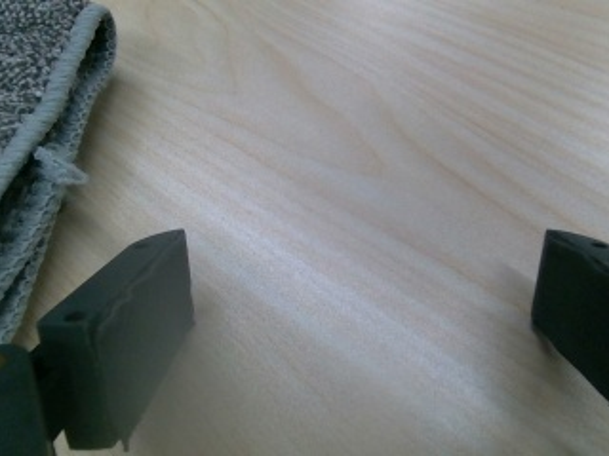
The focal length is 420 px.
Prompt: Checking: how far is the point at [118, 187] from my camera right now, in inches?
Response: 4.8

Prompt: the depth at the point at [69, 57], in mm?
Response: 117

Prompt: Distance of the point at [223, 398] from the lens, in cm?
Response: 9.3

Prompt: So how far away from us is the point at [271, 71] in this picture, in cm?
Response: 14.2

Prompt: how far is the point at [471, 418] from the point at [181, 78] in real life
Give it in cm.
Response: 13.2

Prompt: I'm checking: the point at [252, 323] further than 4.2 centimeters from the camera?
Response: Yes

